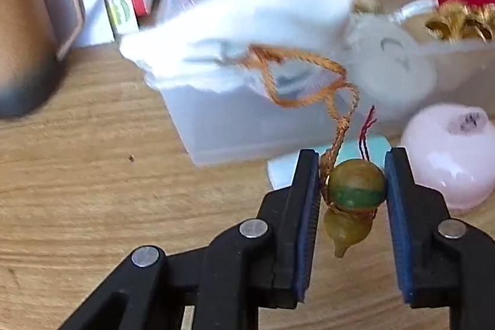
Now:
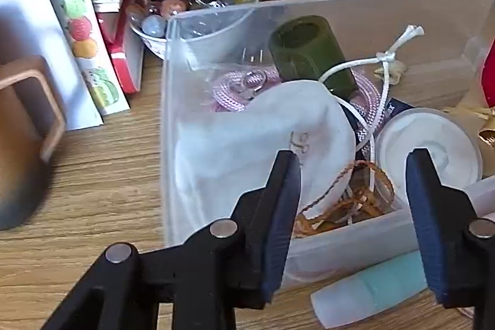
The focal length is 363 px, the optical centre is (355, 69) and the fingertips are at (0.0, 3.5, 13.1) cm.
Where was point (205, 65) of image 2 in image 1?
out of view
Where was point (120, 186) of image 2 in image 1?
[121, 83]
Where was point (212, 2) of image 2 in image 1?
out of view
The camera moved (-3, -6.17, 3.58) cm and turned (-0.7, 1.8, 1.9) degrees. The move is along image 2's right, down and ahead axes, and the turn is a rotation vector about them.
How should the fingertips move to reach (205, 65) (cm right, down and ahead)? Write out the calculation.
Match in image 1: out of view, so can't triangulate
Estimated depth ≈ 24.6 cm
Right of the camera ≈ -10.9 cm
Down from the camera ≈ -0.3 cm
From the fingertips = (right, down, depth) - fingertips = (-10.9, -0.3, 24.6) - (0.0, 3.5, 13.1) = (-10.9, -3.8, 11.5) cm
Between the fingers? no
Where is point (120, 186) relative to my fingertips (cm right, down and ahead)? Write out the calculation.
Match in image 1: (121, 83)
Lens distortion: too large to triangulate
Estimated depth ≈ 18.8 cm
Right of the camera ≈ -15.0 cm
Down from the camera ≈ 7.5 cm
From the fingertips = (right, down, depth) - fingertips = (-15.0, 7.5, 18.8) - (0.0, 3.5, 13.1) = (-15.0, 4.0, 5.7) cm
Between the fingers? no
